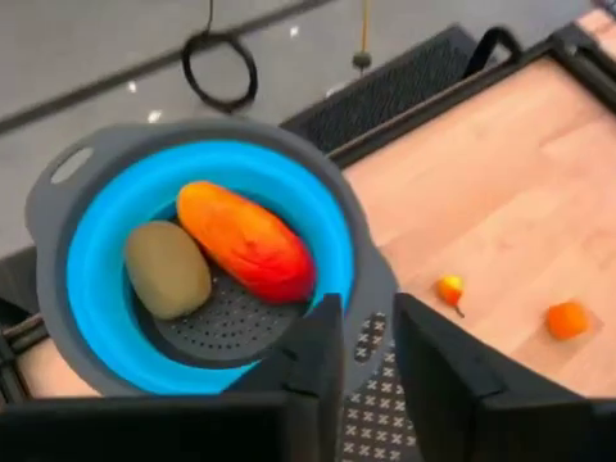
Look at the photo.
depth of the spot at pixel x=149, y=159:
11.8 inches
the long red-orange fruit at x=244, y=239 camera range:
11.3 inches
the blue bowl at x=86, y=263 minus the spot at pixel x=417, y=339 depth:
7.6 inches
nearer of the spot at pixel x=268, y=139 and the spot at pixel x=485, y=78:
The spot at pixel x=268, y=139
front-most of the spot at pixel x=302, y=279, the spot at pixel x=535, y=19:
The spot at pixel x=302, y=279
